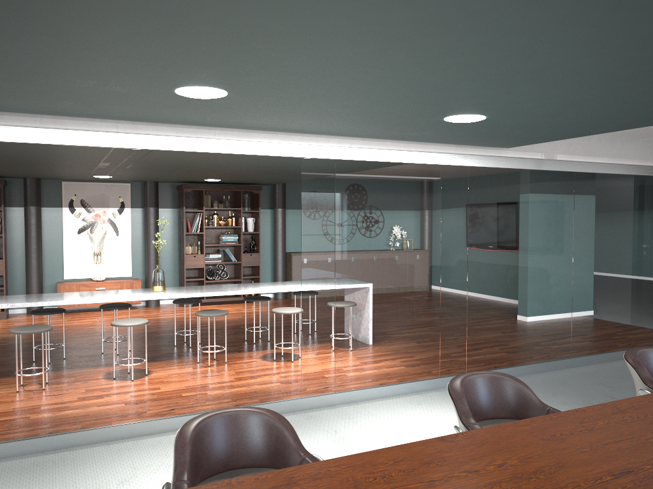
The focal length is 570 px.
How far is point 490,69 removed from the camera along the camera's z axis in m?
2.28

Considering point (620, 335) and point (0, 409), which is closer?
point (0, 409)

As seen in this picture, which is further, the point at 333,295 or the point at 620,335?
the point at 620,335

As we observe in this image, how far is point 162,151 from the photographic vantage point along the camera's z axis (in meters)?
5.10

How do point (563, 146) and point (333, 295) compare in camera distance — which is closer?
point (333, 295)

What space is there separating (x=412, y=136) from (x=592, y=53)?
83.2 inches

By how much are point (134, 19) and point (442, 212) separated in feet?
11.1

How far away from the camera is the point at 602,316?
5.61m

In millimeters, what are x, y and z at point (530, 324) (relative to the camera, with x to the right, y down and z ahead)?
(1877, 735, 5193)

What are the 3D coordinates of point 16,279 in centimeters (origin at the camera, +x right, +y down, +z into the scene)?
(-466, 52, 852)

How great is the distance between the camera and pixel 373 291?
4.45 m

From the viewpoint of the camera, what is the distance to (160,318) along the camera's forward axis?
8.14 metres

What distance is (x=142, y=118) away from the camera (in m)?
3.39

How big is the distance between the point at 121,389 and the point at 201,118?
256 centimetres

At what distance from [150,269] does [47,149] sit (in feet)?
14.3

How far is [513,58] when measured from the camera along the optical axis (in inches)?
84.1

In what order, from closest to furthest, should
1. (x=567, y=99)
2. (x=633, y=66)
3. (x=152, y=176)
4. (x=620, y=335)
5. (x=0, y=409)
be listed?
1. (x=633, y=66)
2. (x=567, y=99)
3. (x=0, y=409)
4. (x=620, y=335)
5. (x=152, y=176)

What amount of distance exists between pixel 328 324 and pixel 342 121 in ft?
5.18

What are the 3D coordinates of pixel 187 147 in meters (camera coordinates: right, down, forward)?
(-0.93, -0.65, 3.76)

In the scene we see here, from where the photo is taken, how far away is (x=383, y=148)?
4350 mm

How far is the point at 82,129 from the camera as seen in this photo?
11.3 ft

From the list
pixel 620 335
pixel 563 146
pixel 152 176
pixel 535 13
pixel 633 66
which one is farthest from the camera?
pixel 152 176

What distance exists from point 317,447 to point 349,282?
130 cm
